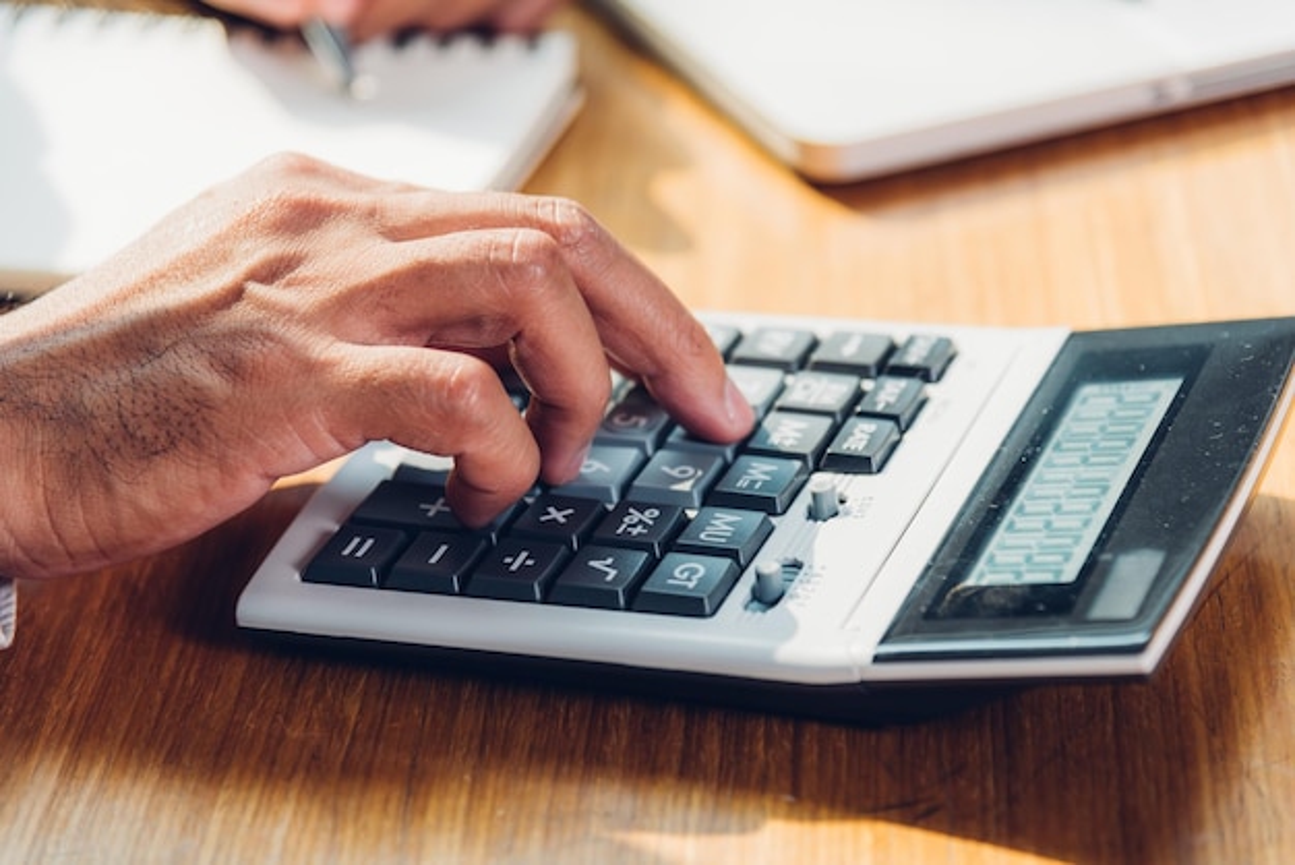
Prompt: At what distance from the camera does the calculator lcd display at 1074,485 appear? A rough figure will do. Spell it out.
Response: fifty-four centimetres

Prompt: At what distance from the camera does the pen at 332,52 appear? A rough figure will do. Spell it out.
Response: seventy-seven centimetres

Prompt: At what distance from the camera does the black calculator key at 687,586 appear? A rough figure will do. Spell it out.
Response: fifty-two centimetres

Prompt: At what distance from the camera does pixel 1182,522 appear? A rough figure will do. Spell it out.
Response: fifty-one centimetres

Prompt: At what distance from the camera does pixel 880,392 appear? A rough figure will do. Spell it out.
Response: fifty-nine centimetres

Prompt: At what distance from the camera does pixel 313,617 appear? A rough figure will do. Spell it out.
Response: fifty-four centimetres

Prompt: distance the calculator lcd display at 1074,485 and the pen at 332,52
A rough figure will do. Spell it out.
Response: thirty-two centimetres

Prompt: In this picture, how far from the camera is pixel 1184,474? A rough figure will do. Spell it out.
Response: fifty-two centimetres

